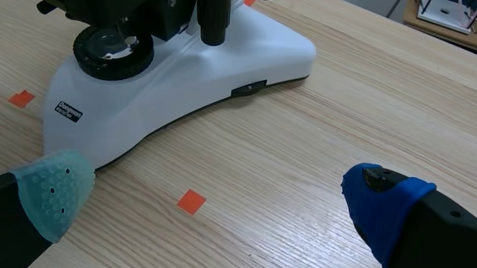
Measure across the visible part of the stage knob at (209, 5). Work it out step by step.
Real size ≈ 2.6 cm
Endpoints: (196, 4), (229, 7)
Apparent size = √((229 - 196)² + (7 - 4)²) = 33 px
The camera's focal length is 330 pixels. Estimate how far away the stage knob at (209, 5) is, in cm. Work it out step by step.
Distance from the camera = focal length · real size / apparent size = 330 · 2.6 / 33 = 26.0 cm
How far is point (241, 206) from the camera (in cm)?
30.4
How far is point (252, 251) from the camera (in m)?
0.283
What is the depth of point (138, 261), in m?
0.270
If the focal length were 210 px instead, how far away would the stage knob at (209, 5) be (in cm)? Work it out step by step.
Distance from the camera = focal length · real size / apparent size = 210 · 2.6 / 33 = 16.5 cm
